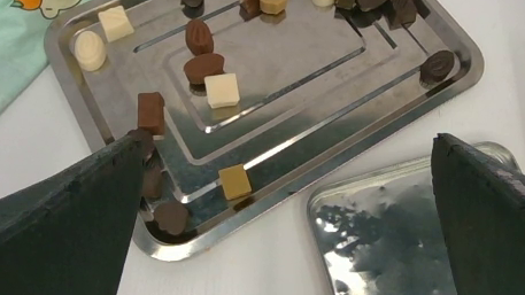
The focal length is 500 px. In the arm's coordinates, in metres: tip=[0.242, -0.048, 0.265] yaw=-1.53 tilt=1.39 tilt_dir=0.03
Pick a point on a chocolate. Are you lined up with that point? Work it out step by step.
Chocolate: pixel (198, 36)
Where the gripper would land if lowered straight down: (275, 275)
Gap right in the image ~ -0.072 m
Gap up in the image ~ 0.204 m
Image right, in the arm's axes = (cos(yaw), sin(yaw)) = (cos(-1.53), sin(-1.53)) = (0.041, -0.999)
Image up, in the arm's axes = (-sin(yaw), cos(yaw)) = (0.999, 0.041)
Move = gap right * image right + gap up * image up = -0.072 * (0.041, -0.999) + 0.204 * (0.999, 0.041) = (0.201, 0.080) m
New position = tip + move = (0.242, -0.048) + (0.201, 0.080) = (0.443, 0.032) m
Distance to move = sqrt(0.201**2 + 0.080**2) = 0.216 m
Lined up (within 0.02 m)? 0.216 >= 0.02, so no
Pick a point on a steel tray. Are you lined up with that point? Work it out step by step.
Steel tray: pixel (323, 64)
Where the gripper would land if lowered straight down: (275, 275)
Gap right in the image ~ 0.044 m
Gap up in the image ~ 0.184 m
Image right, in the arm's axes = (cos(yaw), sin(yaw)) = (cos(-1.53), sin(-1.53)) = (0.041, -0.999)
Image up, in the arm's axes = (-sin(yaw), cos(yaw)) = (0.999, 0.041)
Move = gap right * image right + gap up * image up = 0.044 * (0.041, -0.999) + 0.184 * (0.999, 0.041) = (0.186, -0.036) m
New position = tip + move = (0.242, -0.048) + (0.186, -0.036) = (0.428, -0.084) m
Distance to move = sqrt(0.186**2 + (-0.036)**2) = 0.189 m
Lined up (within 0.02 m)? 0.189 >= 0.02, so no
